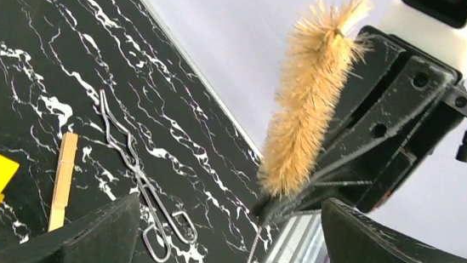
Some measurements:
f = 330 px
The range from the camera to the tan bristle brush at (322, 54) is 12 centimeters.
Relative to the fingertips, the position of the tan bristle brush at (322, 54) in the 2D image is higher.
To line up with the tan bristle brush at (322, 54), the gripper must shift right.
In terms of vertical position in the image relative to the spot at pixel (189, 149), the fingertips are further down.
